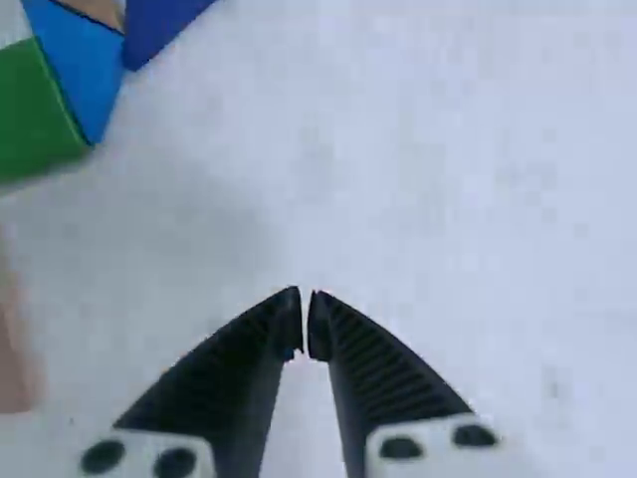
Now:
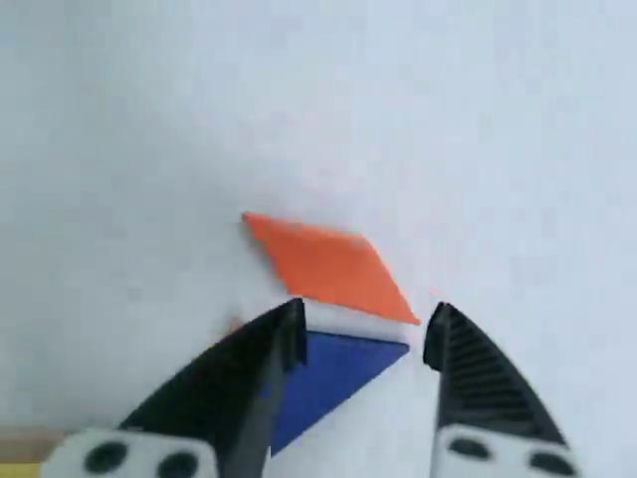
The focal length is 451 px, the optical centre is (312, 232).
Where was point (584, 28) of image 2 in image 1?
out of view
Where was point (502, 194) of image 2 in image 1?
out of view
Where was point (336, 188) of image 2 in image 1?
out of view
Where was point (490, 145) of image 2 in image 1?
out of view
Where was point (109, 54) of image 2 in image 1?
out of view
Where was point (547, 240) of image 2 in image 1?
out of view
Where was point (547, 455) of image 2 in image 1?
on the gripper
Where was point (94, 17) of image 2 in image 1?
out of view
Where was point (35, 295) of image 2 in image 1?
out of view
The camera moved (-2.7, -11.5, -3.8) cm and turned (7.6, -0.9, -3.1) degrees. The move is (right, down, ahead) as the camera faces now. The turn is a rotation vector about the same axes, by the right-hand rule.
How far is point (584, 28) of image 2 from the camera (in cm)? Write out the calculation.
In image 1: out of view, so can't triangulate
Estimated depth ≈ 17.2 cm
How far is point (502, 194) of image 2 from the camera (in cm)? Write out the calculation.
In image 1: out of view, so can't triangulate
Estimated depth ≈ 18.1 cm
